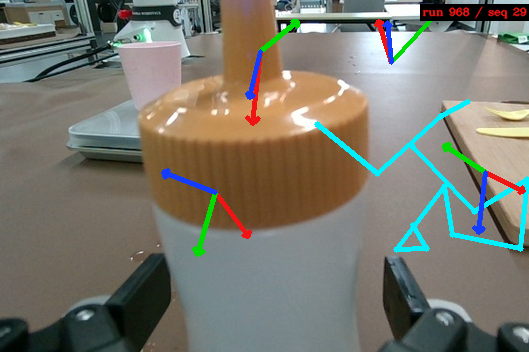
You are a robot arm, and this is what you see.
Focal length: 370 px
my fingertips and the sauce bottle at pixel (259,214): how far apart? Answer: 0.091 m.
